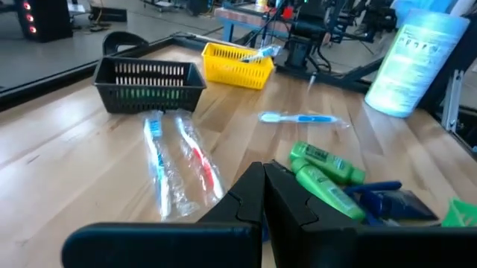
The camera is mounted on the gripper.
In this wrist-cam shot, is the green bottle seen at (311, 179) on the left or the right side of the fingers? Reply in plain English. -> Compared with the jaws, the green bottle seen at (311, 179) is off to the right.
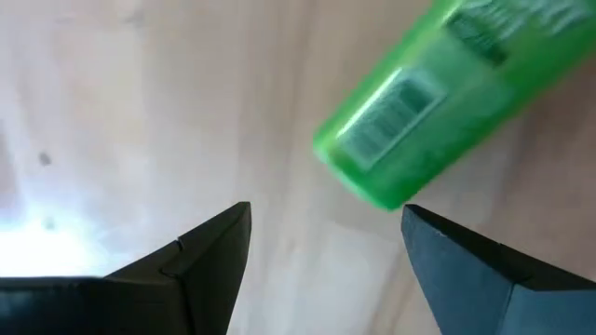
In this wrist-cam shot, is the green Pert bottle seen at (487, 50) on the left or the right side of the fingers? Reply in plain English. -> Compared with the jaws, the green Pert bottle seen at (487, 50) is off to the right.
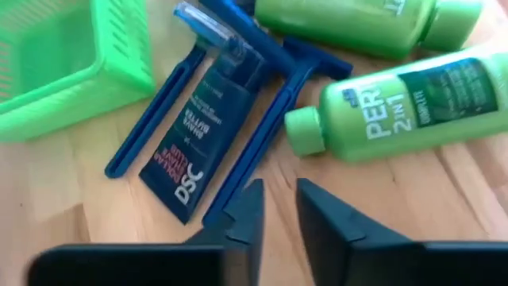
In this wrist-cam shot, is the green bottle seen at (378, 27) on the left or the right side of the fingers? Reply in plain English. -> Compared with the jaws, the green bottle seen at (378, 27) is off to the right.
